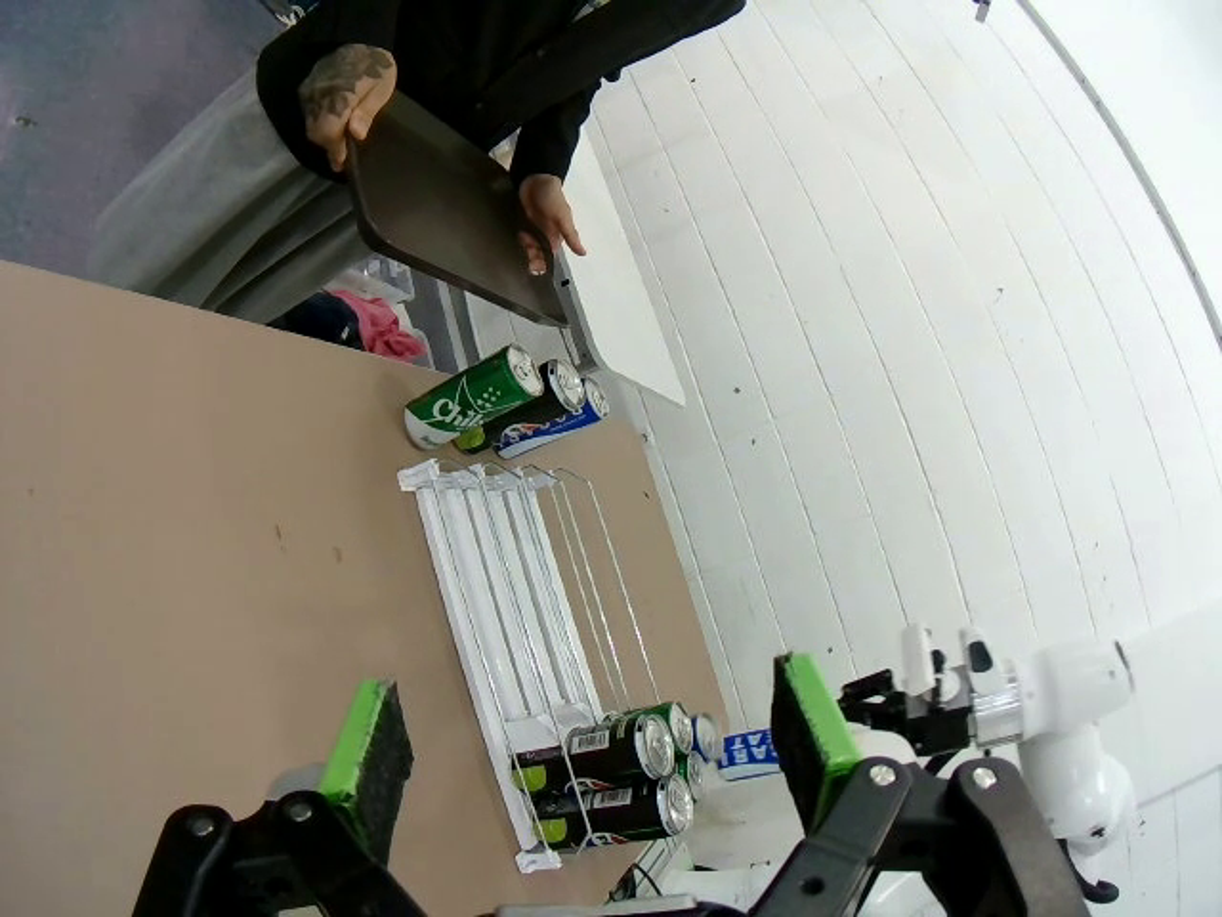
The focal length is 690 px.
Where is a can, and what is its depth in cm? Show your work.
Location: (503, 381)
Edges: (458, 374), (482, 422)
Size in the image = √((482 - 458)² + (422 - 374)²) = 54 px
Actual size ≈ 4.7 cm
Depth = focal length · actual size / size in the image = 690 · 4.7 / 54 = 60.1 cm
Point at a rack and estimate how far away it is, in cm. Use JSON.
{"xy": [520, 539], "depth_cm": 73.2}
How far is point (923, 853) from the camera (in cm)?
9.0
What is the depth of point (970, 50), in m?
1.928
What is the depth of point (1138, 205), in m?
1.705
